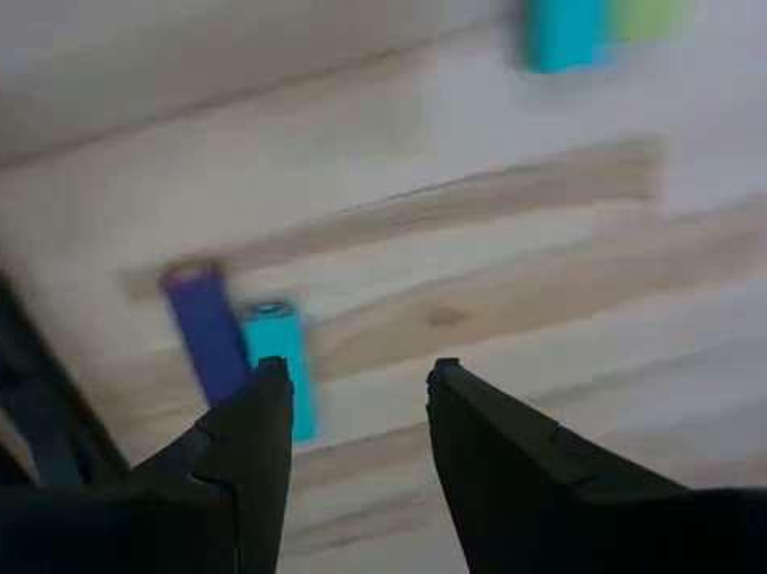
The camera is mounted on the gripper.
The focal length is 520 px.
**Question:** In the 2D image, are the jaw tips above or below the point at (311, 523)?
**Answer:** above

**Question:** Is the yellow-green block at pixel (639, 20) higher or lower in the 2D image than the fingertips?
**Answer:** higher

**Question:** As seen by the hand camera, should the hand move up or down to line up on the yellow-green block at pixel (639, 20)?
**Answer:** up

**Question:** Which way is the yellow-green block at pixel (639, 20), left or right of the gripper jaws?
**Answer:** right

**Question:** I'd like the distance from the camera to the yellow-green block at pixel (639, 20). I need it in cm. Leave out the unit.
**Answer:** 17.5

